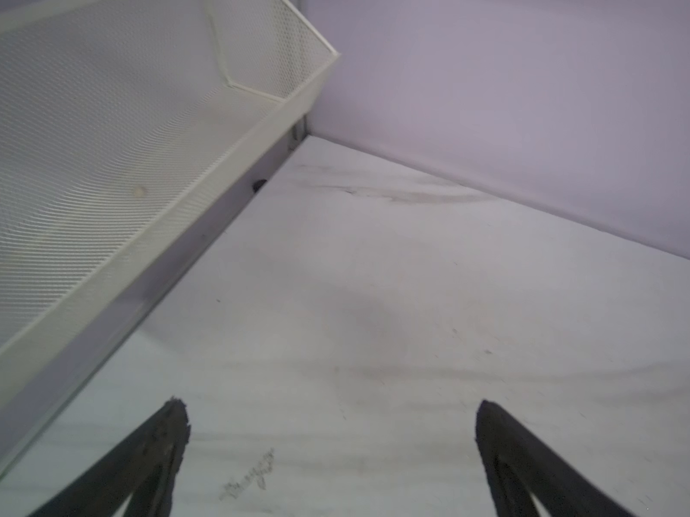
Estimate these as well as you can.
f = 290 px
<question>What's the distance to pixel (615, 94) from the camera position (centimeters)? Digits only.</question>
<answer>31.9</answer>
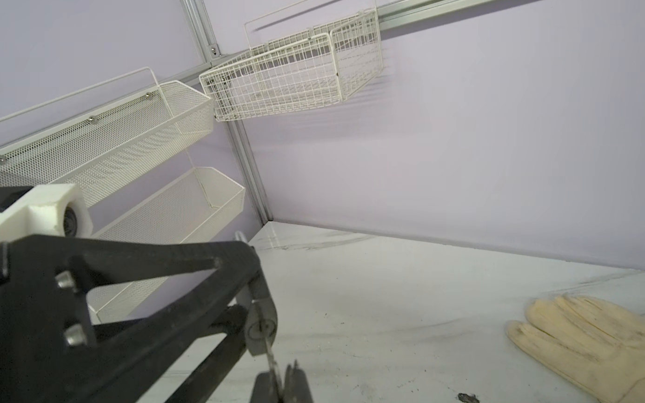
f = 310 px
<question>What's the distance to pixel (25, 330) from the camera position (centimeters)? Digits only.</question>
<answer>6.6</answer>
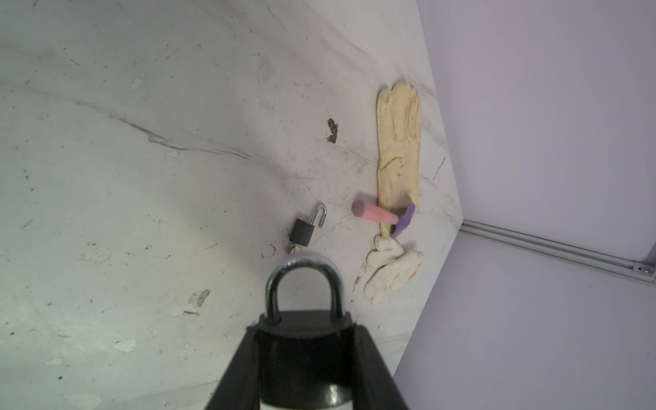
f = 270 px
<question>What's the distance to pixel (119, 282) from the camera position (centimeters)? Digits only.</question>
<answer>21.4</answer>
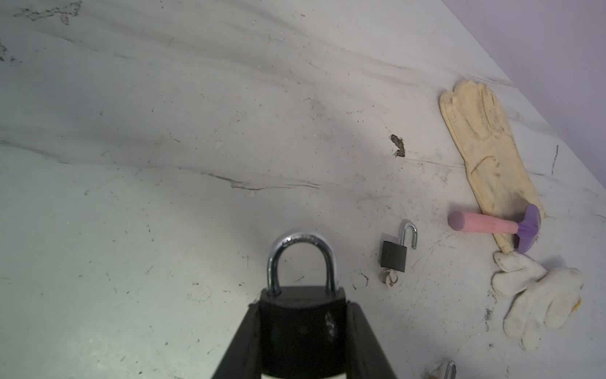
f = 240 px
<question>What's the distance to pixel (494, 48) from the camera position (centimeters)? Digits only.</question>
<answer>43.2</answer>
